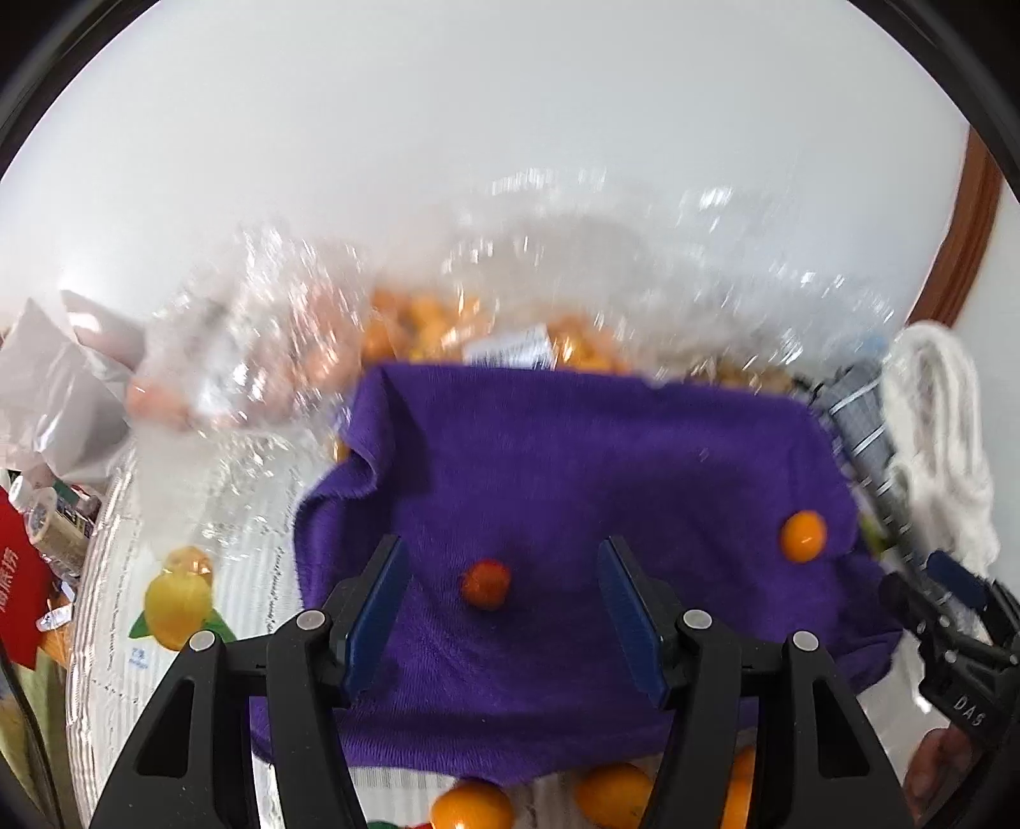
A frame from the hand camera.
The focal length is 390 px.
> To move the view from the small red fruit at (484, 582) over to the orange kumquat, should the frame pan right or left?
Right.
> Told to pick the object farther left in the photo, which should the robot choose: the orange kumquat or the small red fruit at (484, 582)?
The small red fruit.
